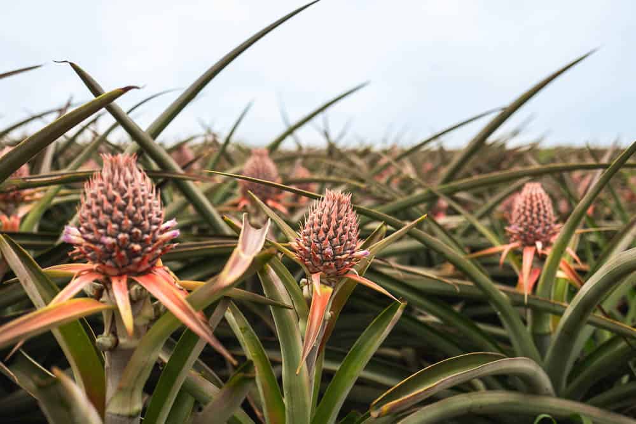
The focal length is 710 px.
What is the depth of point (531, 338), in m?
0.880
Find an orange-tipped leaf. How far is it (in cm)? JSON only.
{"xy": [181, 309], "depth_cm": 49.3}
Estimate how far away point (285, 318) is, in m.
0.620
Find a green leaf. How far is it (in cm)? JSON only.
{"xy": [455, 260], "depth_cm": 81.7}
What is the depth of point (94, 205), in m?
0.530
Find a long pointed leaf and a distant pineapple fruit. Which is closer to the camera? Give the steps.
Long pointed leaf: pixel (456, 377), depth ≈ 62.5 cm
Distant pineapple fruit: pixel (532, 217), depth ≈ 92.3 cm
Compare the depths: 62.5 < 92.3
Answer: long pointed leaf
